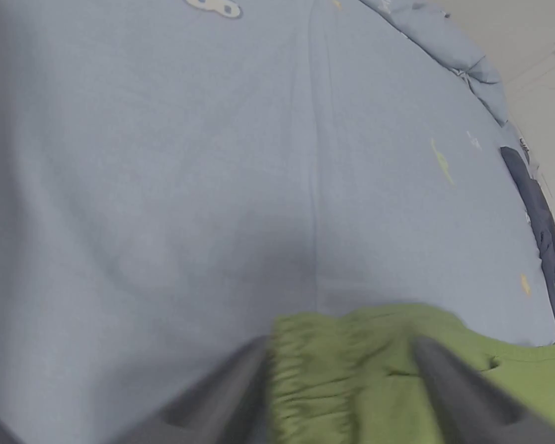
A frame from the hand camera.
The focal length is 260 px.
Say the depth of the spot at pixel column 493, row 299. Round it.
17 centimetres.

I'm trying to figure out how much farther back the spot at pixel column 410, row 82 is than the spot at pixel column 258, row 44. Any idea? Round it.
12 centimetres.

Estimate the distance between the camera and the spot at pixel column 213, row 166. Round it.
10 centimetres.

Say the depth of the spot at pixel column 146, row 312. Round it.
7 centimetres.

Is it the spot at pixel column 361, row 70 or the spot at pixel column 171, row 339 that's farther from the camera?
The spot at pixel column 361, row 70.

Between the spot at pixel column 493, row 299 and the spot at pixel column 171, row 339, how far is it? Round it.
25 centimetres.

